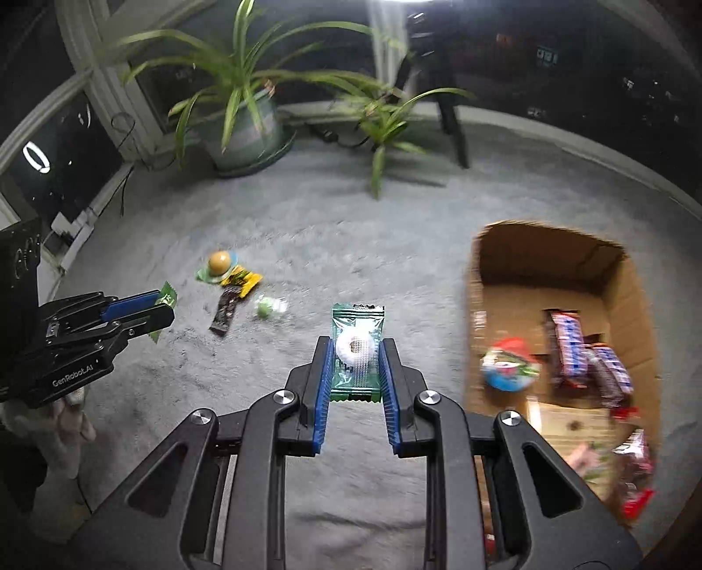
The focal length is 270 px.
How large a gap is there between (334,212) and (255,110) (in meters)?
0.152

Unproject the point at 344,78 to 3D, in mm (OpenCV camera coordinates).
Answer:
(-9, -232, 254)

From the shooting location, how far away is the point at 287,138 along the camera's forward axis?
1.289ft

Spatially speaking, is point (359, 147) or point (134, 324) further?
point (359, 147)

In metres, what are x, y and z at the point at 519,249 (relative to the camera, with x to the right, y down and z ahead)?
(0.140, -0.024, 0.195)

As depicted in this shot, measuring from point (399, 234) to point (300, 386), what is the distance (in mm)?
211

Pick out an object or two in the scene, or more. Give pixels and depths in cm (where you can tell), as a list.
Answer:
- small pale green candy (264, 307): 23.6 cm
- brown cardboard box (622, 280)
- white ring candy (356, 350)

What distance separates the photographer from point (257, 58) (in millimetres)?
263

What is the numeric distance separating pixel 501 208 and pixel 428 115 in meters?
0.239

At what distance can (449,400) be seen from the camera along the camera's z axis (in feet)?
0.250

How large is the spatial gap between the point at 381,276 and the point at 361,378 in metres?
0.142

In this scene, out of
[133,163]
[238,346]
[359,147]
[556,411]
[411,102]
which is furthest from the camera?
[133,163]

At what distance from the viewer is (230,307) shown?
0.244 metres

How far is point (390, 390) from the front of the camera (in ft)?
0.278

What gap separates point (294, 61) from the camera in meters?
0.367

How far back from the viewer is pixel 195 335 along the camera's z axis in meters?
0.240

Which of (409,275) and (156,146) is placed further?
(156,146)

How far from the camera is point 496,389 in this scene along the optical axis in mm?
173
